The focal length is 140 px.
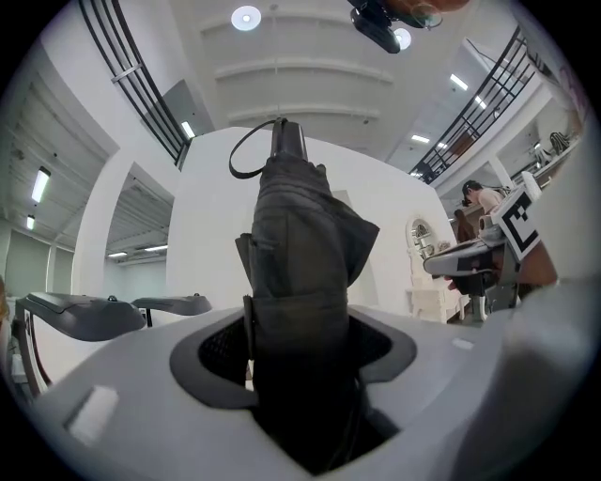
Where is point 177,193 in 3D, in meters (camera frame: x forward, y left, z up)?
(1.543, 1.664, 0.619)

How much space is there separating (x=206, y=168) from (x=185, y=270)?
1.376 m

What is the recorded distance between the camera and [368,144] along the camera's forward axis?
4692 mm

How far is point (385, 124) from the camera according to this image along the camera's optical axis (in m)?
3.902

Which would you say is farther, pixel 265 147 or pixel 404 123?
pixel 404 123

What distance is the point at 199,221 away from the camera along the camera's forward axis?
1.428 m

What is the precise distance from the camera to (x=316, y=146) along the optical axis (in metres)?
1.842

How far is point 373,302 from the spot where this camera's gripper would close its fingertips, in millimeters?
1308

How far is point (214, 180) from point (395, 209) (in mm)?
2354

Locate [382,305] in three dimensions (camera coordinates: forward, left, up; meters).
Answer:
(1.233, -0.857, -0.690)

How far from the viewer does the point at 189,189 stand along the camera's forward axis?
155.8 centimetres

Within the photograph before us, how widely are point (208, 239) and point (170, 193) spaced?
3.046 feet

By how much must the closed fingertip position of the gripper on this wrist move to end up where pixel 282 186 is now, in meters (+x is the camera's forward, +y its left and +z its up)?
(-0.024, 0.018, 0.086)

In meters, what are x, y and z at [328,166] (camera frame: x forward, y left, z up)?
(1.717, -0.392, 0.936)

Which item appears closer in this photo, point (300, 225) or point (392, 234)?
point (300, 225)

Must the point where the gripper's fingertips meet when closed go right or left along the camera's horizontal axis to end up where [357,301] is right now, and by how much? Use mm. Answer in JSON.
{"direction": "right", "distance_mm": 558}

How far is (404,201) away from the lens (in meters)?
1.639

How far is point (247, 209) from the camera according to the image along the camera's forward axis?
57.98 inches

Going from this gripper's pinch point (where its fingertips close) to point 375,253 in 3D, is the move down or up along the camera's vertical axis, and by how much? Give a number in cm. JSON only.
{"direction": "down", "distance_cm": 10.8}

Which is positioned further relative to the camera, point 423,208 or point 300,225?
point 423,208

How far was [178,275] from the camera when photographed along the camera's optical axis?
1.250 m

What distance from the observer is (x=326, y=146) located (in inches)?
73.08

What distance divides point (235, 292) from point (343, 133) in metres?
5.943

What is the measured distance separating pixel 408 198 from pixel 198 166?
9.930ft

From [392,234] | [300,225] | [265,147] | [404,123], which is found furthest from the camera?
[404,123]

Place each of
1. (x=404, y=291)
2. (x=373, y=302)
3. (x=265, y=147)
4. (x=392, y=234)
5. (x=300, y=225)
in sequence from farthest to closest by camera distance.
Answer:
(x=265, y=147) → (x=392, y=234) → (x=404, y=291) → (x=373, y=302) → (x=300, y=225)

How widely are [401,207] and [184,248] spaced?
2702mm
